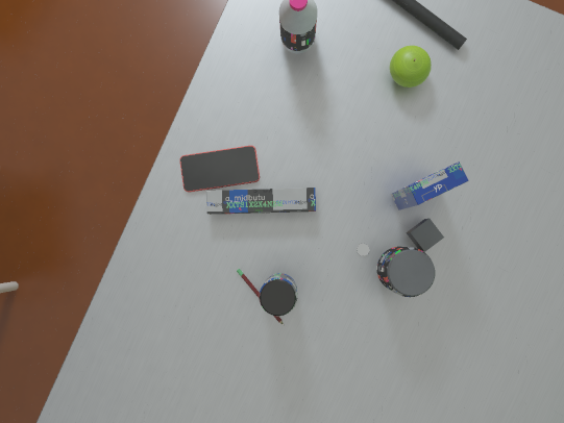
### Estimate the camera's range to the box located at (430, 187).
37.4 inches.

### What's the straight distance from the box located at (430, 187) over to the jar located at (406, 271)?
6.0 inches.

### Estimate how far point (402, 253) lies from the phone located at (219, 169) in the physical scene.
15.1 inches.

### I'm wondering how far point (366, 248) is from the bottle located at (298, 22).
17.0 inches.

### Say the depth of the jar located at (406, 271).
39.5 inches.

